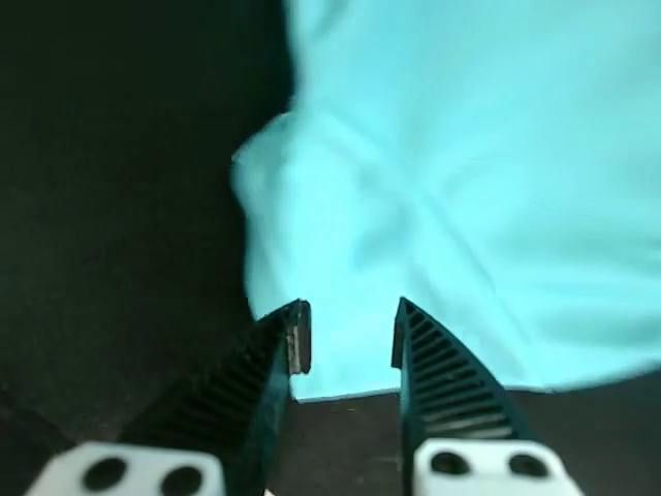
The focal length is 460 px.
[request] the depth at point <59, 417>, in cm? Return JSON.
[reply] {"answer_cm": 21.7}
[request] the depth at point <60, 67>, in cm? Return JSON.
[reply] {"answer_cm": 14.4}
[request] the depth at point <389, 205>, in cm? Return JSON.
[reply] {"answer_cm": 16.5}
[request] the depth at point <66, 280>, in cm? Return JSON.
[reply] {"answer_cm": 18.1}
[request] the depth at point <27, 398>, in cm? Return JSON.
[reply] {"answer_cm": 21.2}
[request] the depth at point <451, 88>, in cm? Return JSON.
[reply] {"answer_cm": 14.9}
[request] Checking: how far is point <308, 388> from my camera right now, in cm? Return JSON.
[reply] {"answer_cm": 20.2}
[request] Next, the distance between point <59, 417> and point <389, 205>. (in cm) Return JSON.
[reply] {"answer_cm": 18.3}
